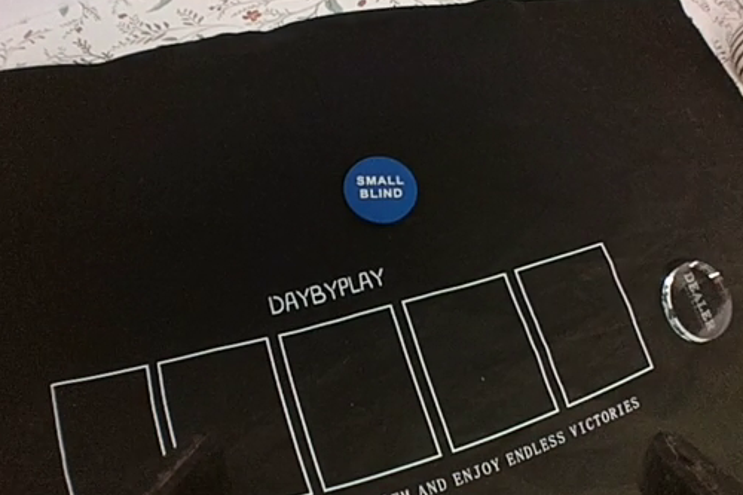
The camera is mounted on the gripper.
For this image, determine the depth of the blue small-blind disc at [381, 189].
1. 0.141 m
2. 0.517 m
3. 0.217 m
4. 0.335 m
4
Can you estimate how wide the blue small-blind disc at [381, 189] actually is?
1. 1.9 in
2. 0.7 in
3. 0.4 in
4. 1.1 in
1
